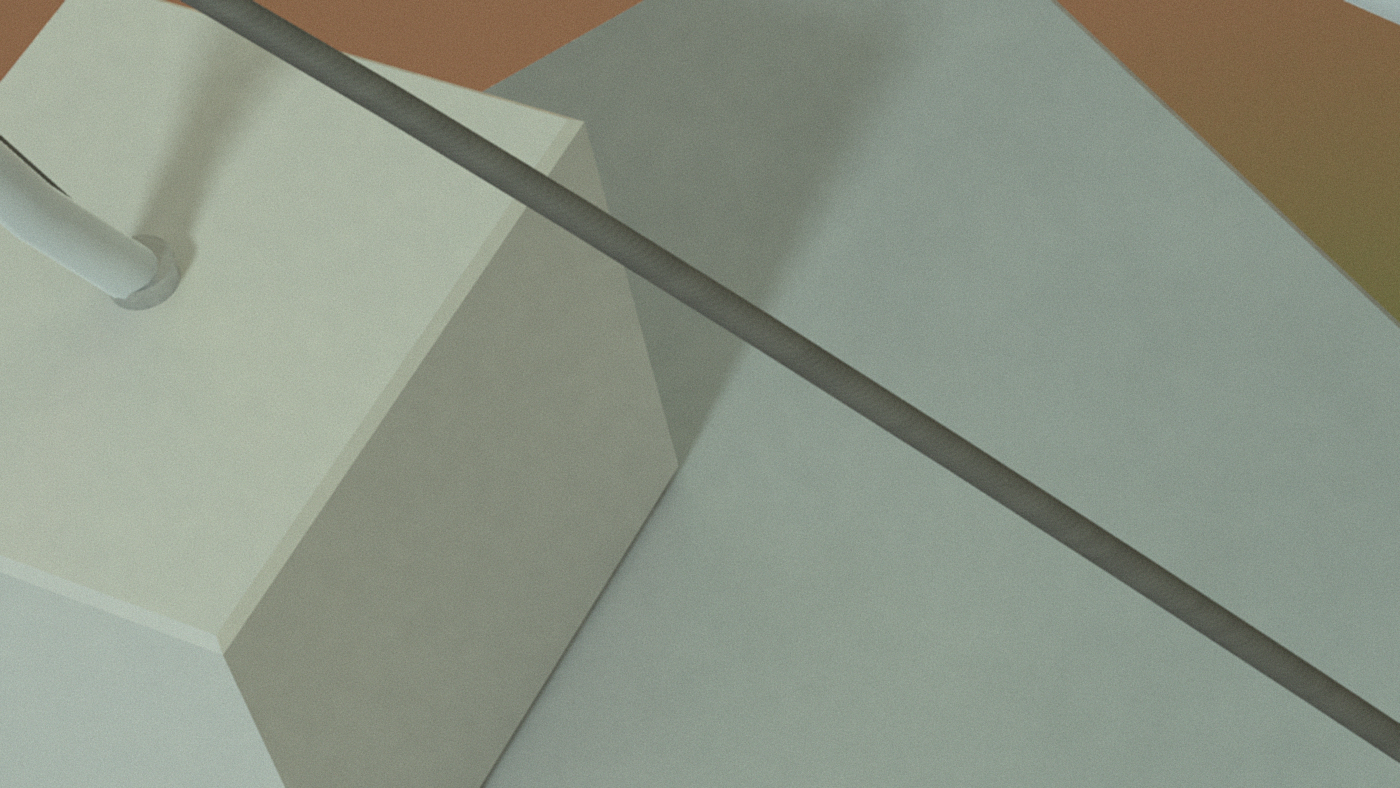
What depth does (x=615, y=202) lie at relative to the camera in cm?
79.1

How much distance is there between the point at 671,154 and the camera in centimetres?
79.7

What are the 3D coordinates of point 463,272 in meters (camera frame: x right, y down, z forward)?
(-0.042, -0.021, 0.639)

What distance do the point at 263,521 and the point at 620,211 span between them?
0.197 meters

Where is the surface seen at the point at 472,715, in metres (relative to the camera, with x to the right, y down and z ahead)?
(-0.043, 0.061, 0.688)

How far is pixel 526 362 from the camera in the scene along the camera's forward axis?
2.185 feet

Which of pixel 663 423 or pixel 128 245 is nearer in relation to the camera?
pixel 128 245

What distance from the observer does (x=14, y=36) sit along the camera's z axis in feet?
6.330

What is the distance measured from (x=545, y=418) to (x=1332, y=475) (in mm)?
159

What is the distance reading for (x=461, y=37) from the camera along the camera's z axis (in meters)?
1.875

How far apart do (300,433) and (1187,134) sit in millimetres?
241

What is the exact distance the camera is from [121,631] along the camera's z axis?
24.04 inches

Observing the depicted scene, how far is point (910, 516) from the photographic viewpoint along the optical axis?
2.381 feet

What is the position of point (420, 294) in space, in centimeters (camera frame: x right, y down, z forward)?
(-4.9, -1.8, 63.7)

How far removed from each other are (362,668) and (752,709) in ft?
0.307

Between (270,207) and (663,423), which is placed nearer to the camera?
(270,207)

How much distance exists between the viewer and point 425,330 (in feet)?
2.073

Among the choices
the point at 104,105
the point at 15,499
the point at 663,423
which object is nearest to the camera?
the point at 15,499

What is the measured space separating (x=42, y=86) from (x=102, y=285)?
2.53 inches

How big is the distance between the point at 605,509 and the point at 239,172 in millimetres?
105

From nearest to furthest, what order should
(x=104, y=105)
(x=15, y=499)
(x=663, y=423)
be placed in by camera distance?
(x=15, y=499) → (x=104, y=105) → (x=663, y=423)

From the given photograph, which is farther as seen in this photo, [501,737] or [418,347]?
[501,737]

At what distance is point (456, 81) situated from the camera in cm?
185.6
